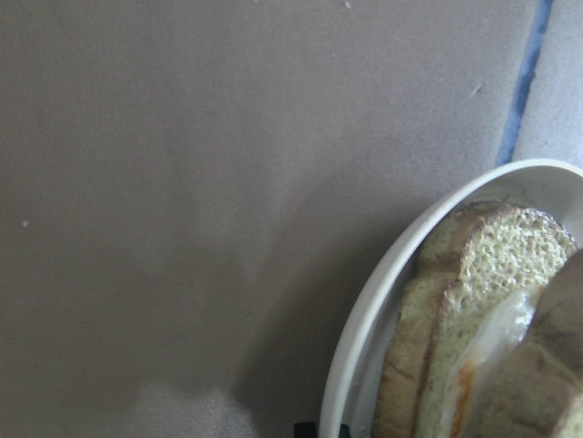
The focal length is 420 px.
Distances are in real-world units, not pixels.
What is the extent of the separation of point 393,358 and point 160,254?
0.277ft

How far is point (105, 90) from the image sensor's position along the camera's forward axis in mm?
122

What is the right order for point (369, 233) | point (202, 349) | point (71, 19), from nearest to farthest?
point (71, 19) < point (202, 349) < point (369, 233)

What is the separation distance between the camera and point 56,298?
124 mm

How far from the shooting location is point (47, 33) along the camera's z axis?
0.375 ft

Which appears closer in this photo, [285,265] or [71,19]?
[71,19]

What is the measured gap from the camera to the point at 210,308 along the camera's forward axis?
0.15 metres

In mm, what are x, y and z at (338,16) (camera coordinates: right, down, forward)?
(17, -73, 151)

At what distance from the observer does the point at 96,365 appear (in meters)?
0.13

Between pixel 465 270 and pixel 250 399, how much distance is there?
0.295ft

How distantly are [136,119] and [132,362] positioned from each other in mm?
77

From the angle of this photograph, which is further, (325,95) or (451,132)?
(451,132)

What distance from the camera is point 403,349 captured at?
0.14 m

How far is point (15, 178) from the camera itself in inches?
4.56

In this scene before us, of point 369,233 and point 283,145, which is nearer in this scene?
point 283,145

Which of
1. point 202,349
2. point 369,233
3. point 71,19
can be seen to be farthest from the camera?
point 369,233

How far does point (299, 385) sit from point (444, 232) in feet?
0.27

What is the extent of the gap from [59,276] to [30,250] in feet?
0.04

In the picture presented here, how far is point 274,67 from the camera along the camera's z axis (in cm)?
14.4

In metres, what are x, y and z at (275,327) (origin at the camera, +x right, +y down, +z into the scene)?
(-0.006, 0.039, 0.158)

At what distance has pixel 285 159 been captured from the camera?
0.15 metres

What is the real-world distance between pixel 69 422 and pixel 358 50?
0.16 m

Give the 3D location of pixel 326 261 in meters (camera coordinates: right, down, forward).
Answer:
(0.013, 0.015, 0.164)
